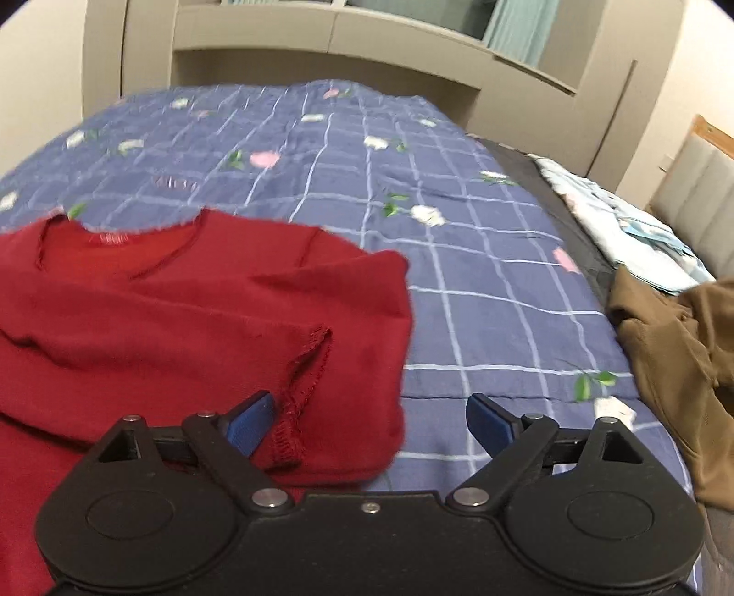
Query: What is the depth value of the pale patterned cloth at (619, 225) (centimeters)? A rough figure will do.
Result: 67 centimeters.
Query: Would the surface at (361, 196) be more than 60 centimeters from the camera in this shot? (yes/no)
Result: No.
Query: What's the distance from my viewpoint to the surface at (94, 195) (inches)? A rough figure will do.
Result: 11 inches.
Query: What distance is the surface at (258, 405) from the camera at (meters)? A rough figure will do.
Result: 0.11 meters.
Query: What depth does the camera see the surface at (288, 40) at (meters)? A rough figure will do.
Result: 1.02 meters.
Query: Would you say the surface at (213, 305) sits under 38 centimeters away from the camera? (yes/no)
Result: Yes.
